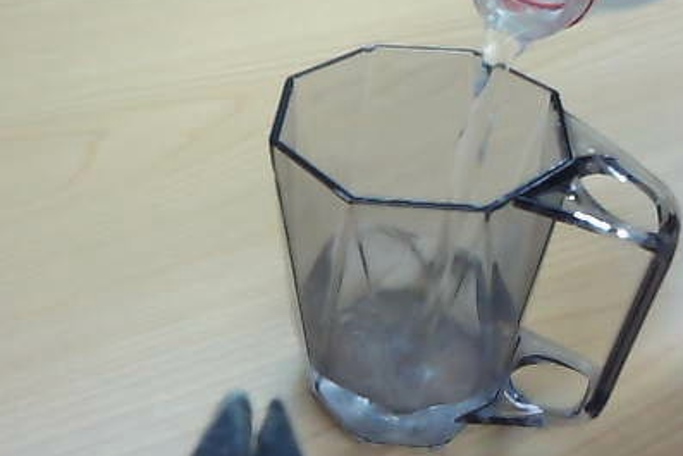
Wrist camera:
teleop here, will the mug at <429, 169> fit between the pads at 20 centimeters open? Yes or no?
Yes.

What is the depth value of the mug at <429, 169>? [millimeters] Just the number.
254

